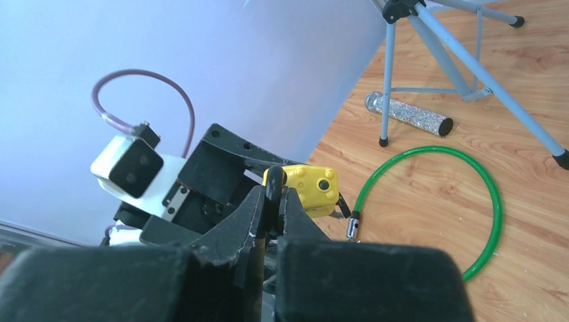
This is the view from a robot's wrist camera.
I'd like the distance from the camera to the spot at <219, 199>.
10.0 in
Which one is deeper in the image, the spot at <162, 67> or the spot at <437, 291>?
The spot at <162, 67>
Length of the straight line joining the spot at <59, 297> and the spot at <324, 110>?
35.1 in
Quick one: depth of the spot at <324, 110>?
35.1 in
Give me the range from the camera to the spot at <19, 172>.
24.0 in
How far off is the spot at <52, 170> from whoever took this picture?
25.0 in
